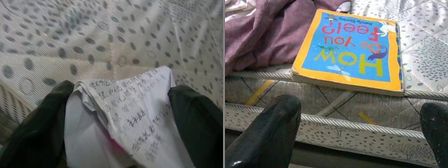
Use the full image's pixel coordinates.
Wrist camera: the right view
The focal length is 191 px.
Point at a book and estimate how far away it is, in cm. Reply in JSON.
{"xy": [351, 51], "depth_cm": 31.8}
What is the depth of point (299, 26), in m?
0.345
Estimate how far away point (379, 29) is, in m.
0.365
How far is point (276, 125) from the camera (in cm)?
6.9
